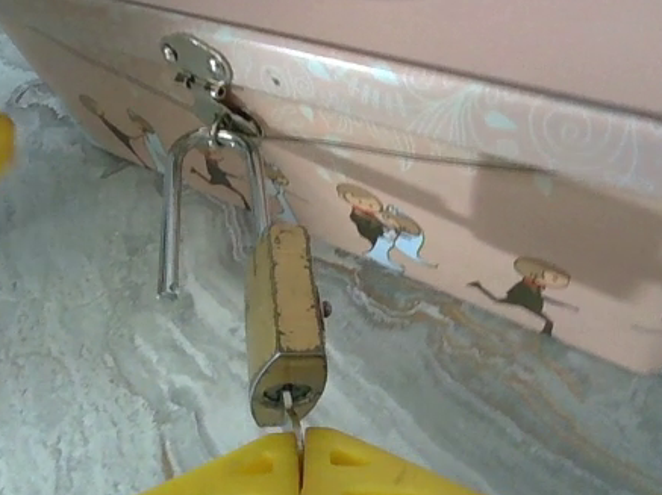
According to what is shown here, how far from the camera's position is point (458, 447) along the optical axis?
153 millimetres

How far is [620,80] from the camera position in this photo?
0.305ft

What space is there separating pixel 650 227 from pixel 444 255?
0.056 metres

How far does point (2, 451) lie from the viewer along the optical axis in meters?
0.179

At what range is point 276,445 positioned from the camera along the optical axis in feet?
0.278

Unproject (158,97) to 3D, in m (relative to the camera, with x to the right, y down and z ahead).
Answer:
(-0.050, -0.043, 0.167)

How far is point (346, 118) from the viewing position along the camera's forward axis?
130 mm

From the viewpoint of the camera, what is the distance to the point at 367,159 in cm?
13.9

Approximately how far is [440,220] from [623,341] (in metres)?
0.052

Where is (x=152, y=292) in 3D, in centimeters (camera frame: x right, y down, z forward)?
(-6.2, 1.6, 20.1)

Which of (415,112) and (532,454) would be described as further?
(532,454)

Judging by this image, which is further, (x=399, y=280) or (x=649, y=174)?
(x=399, y=280)

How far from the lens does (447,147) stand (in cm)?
12.0

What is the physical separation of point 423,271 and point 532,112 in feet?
0.260

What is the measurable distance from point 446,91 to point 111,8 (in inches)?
3.45

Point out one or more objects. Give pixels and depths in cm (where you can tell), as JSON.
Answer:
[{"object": "small silver hasp", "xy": [205, 65], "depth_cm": 13.6}, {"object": "key", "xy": [293, 409], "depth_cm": 9.5}, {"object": "padlock", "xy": [287, 315]}]

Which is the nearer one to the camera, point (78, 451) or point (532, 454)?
point (532, 454)

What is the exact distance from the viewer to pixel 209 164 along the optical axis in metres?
0.191
